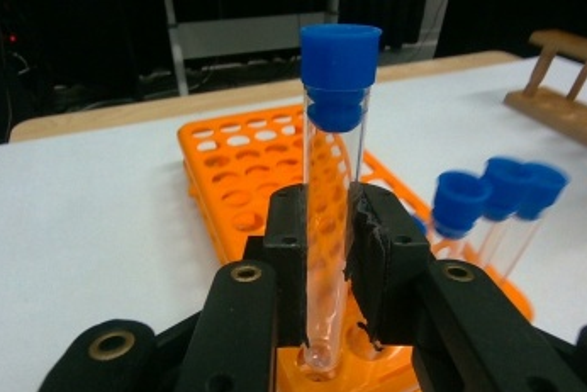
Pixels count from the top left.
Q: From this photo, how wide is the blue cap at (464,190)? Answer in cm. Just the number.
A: 1.5
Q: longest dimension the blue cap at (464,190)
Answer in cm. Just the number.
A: 2.2
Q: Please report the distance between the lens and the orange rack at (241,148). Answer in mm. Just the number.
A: 274
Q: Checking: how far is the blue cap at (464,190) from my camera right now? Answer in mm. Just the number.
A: 122
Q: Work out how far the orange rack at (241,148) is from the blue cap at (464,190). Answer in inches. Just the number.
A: 7.2
